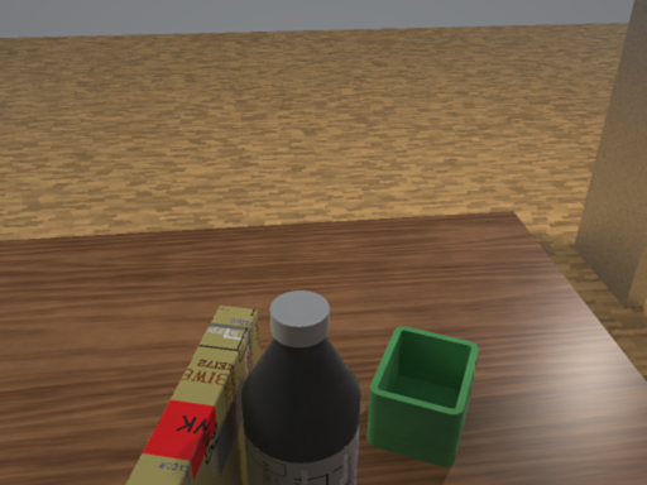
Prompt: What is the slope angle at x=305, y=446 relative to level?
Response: 90 degrees

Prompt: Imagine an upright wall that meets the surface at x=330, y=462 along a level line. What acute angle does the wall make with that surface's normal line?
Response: 90 degrees

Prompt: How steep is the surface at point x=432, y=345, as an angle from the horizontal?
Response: 90 degrees

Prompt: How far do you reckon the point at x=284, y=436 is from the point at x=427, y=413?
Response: 15.7 centimetres

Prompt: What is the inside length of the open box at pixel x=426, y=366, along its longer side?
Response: 7.2 centimetres

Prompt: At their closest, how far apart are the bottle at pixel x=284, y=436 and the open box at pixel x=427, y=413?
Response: 5.9 centimetres

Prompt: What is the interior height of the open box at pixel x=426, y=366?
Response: 4.9 centimetres

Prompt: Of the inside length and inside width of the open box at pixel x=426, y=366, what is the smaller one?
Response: 5.7 centimetres

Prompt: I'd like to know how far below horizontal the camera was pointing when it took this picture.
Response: 32 degrees

